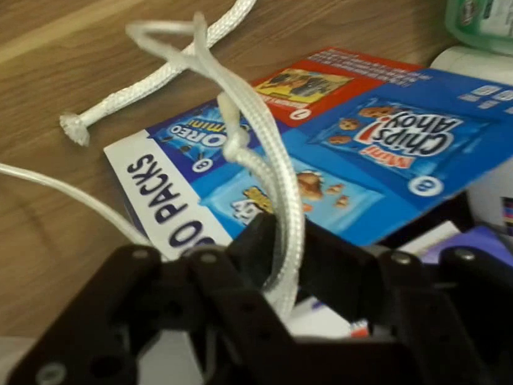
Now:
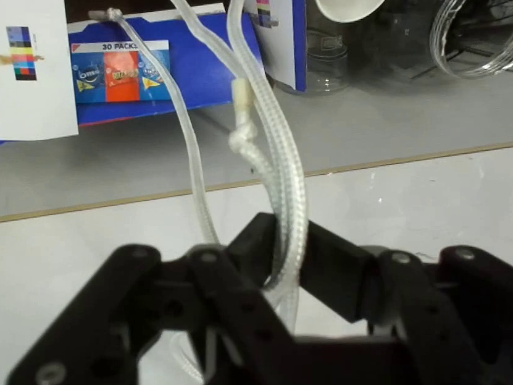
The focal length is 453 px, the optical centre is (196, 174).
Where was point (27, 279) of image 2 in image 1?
out of view
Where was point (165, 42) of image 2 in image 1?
hidden
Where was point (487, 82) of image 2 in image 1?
out of view
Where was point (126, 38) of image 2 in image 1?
hidden
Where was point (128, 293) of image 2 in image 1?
on the gripper
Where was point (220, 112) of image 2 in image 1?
hidden
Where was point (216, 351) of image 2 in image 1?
on the gripper
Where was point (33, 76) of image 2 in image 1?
out of view
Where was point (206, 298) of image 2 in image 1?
on the gripper
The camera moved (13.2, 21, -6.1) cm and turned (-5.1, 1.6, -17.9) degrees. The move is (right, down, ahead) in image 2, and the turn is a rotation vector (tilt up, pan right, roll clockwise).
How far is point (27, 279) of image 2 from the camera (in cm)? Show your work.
In image 1: out of view, so can't triangulate
Estimated depth ≈ 35.9 cm
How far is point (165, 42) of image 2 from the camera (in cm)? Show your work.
In image 1: hidden, so can't triangulate
Estimated depth ≈ 38.1 cm
